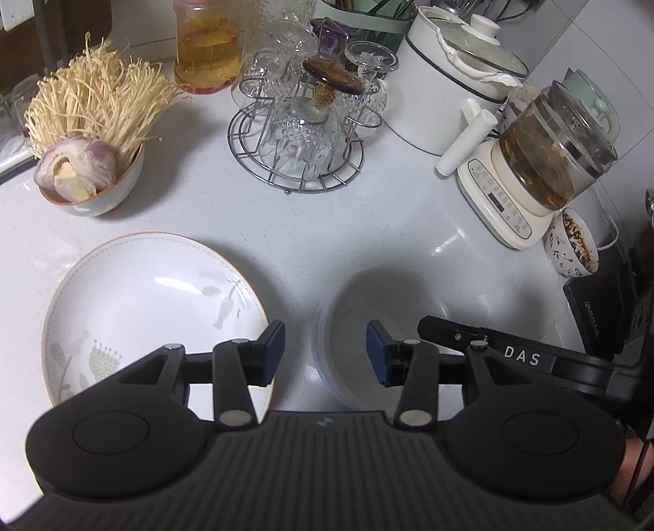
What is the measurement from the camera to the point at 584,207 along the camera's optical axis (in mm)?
578

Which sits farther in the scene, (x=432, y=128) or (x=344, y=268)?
(x=432, y=128)

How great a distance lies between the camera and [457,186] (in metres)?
0.416

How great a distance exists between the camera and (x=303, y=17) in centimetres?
29.9

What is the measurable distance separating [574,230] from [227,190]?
57.2cm

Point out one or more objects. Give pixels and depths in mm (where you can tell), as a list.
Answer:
- oil jar (206, 44): 298 mm
- small patterned bowl (572, 244)
- floral plate (143, 310): 223 mm
- white bowl (379, 310): 290 mm
- glass kettle (543, 163)
- white pot (445, 90): 321 mm

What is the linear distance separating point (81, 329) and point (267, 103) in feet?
0.882

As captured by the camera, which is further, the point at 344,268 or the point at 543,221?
the point at 543,221

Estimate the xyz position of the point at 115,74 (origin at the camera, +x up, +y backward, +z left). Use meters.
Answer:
(0.173, -0.199, 0.200)

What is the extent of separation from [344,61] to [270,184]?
0.152m

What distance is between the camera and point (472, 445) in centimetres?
4.8

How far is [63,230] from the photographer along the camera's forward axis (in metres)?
0.230

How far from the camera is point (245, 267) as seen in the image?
0.276 metres

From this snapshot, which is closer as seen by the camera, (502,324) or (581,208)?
(502,324)

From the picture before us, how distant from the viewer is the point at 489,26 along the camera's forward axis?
0.882ft

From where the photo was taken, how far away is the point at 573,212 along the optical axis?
408mm

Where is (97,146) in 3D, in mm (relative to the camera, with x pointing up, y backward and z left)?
(87, -180, 181)

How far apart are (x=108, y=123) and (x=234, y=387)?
0.259 m
